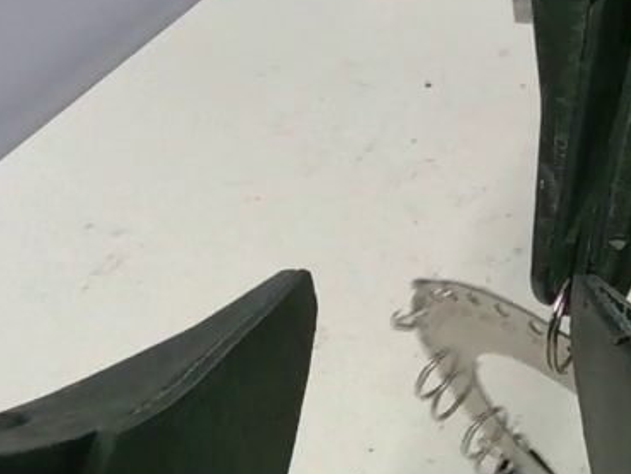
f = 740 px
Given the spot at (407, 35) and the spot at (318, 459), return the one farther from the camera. the spot at (407, 35)
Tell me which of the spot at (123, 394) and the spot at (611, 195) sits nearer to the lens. the spot at (123, 394)
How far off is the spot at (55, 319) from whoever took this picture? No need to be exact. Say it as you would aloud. fifty-eight centimetres
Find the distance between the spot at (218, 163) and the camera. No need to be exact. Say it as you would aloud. sixty-five centimetres
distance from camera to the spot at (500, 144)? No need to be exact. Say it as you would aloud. fifty-six centimetres
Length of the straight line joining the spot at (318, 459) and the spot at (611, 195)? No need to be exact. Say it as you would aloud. thirty-three centimetres
